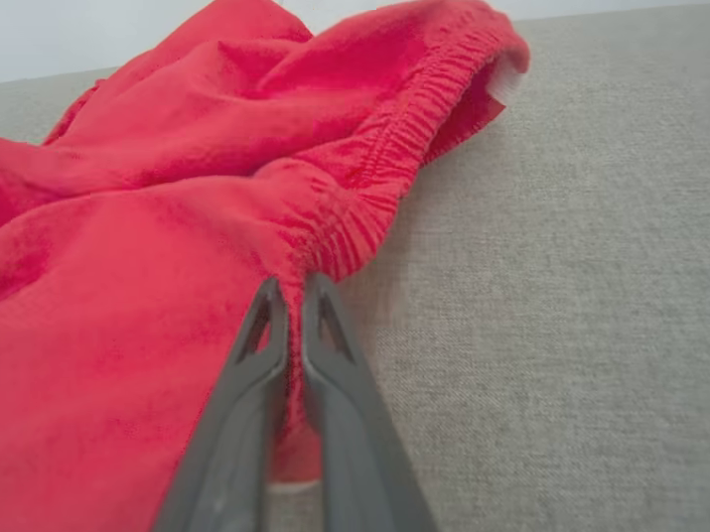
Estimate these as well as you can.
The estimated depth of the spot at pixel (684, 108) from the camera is 233 millimeters.
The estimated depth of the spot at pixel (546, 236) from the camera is 182 millimeters.
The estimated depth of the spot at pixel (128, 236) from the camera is 157 millimeters.
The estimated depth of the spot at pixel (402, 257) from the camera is 182 millimeters.
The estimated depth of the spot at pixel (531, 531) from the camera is 120 millimeters.
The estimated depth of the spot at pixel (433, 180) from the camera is 212 millimeters.
